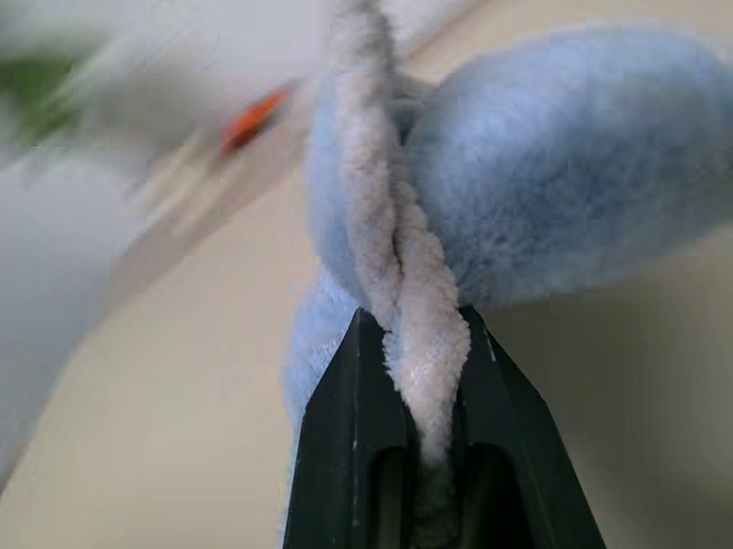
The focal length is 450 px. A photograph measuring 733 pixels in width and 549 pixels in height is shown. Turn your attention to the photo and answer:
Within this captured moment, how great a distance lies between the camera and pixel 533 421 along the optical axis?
60 millimetres

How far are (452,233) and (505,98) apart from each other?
0.02 m

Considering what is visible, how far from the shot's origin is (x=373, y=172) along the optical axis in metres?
0.06

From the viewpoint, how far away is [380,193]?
6.4 centimetres

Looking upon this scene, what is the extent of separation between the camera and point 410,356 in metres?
0.06

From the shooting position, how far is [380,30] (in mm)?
73

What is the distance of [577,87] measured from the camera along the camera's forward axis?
0.07 metres

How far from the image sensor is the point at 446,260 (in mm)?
73

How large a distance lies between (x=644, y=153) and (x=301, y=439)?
0.06 metres

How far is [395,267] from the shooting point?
6.6cm

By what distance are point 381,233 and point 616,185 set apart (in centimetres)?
3.6

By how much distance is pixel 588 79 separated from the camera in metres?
0.07

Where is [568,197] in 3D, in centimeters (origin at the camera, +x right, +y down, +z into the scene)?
(3.2, -1.2, 6.9)

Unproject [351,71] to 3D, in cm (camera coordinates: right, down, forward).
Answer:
(-0.1, -3.1, 6.9)

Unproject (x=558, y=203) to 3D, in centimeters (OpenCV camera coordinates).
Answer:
(3.1, -1.1, 7.0)

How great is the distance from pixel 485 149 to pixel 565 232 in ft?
0.06

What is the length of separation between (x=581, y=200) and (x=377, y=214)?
32mm
